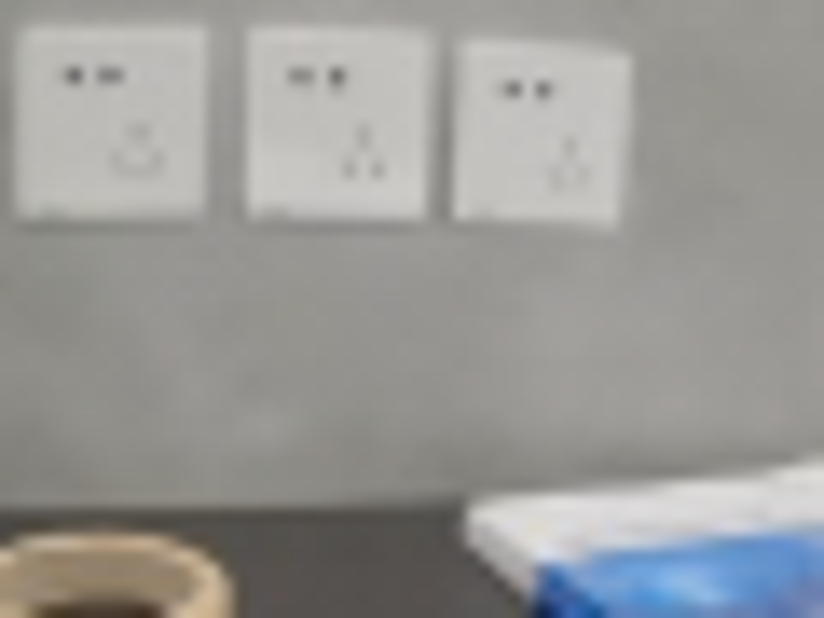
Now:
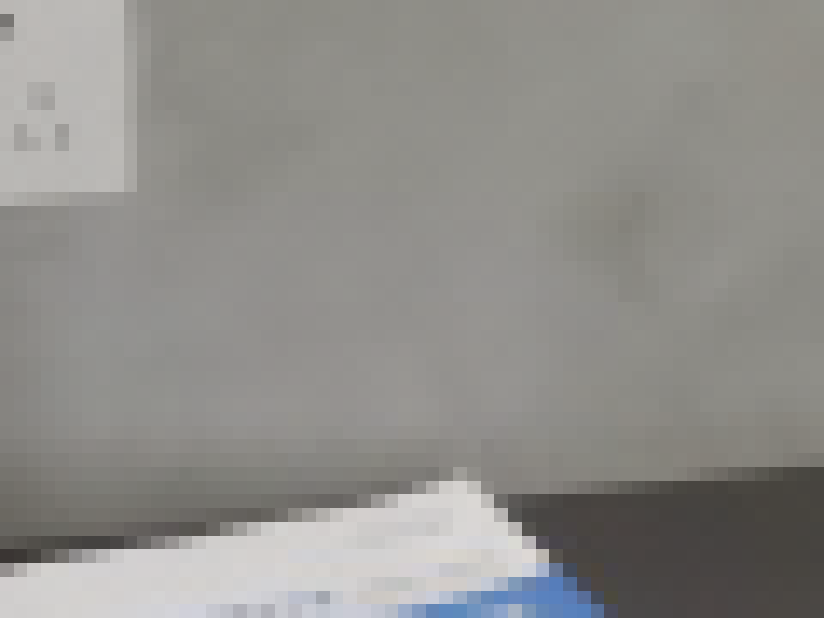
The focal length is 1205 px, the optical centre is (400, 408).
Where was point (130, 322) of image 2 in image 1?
[603, 327]
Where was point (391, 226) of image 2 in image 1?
[779, 272]
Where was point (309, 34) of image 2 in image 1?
[739, 130]
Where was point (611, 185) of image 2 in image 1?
out of view
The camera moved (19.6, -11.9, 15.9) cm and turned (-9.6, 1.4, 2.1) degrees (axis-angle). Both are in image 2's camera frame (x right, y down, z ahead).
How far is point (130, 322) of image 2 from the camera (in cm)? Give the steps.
Same point in image 1: (603, 327)
Lens distortion: small
Without the rotation = (603, 327) rotated by (9.6, -1.4, -2.1) degrees = (571, 114)
Disparity in x = 571 − 130 = 441 px
Pixels from centre = 571 − 400 = 171 px
Depth = (focal length × move right − pixels from centre × move ahead) / disparity = (1205 × 19.6 − 171 × 15.9) / 441 = (23618 − 2718.9) / 441 = 20899.1 / 441 = 47.4 cm
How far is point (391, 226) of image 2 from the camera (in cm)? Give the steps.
Same point in image 1: (779, 272)
Lens distortion: too large to triangulate
Depth ≈ 47.4 cm
